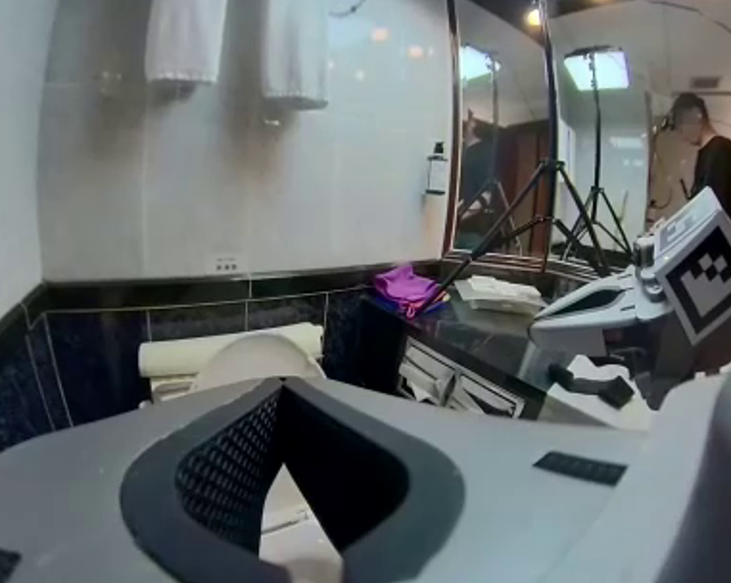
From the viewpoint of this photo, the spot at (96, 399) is 50.0 centimeters away.
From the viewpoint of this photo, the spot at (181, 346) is 54.7 centimeters away.
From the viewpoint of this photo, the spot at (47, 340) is 38.1 centimeters away.
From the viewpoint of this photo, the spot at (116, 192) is 40.1 centimeters away.
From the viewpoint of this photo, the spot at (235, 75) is 46.5 centimeters away.
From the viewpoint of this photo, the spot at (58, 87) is 25.0 centimeters away.
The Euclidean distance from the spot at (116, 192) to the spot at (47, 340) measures 36.3 centimeters.
